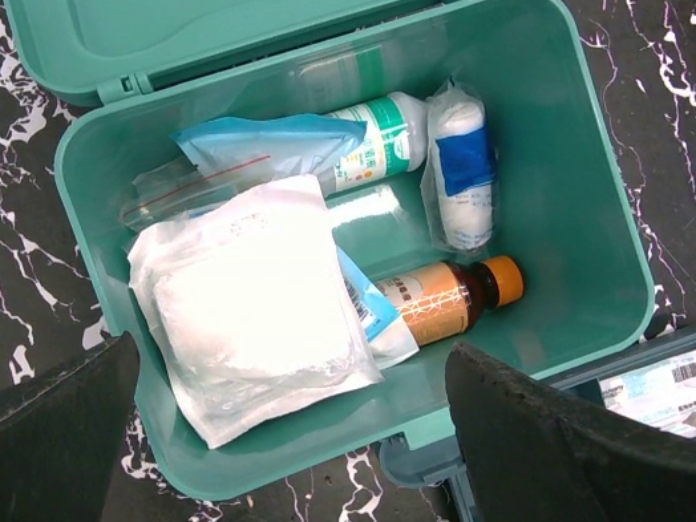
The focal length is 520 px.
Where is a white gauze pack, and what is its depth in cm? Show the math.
Position in the image: (238, 284)
Opposite edges: (215, 210), (289, 411)
Apparent size = √((289 - 215)² + (411 - 210)²) = 214 px
Actual size ≈ 9.9 cm
Depth = focal length · actual size / apparent size = 520 · 9.9 / 214 = 24.1 cm
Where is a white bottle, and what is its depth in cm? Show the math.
Position in the image: (393, 148)
Opposite edges: (362, 104), (383, 177)
Apparent size = √((383 - 362)² + (177 - 104)²) = 76 px
Actual size ≈ 4.2 cm
Depth = focal length · actual size / apparent size = 520 · 4.2 / 76 = 28.7 cm
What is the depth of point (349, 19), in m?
0.212
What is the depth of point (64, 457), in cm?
10.3
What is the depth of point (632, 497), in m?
0.065
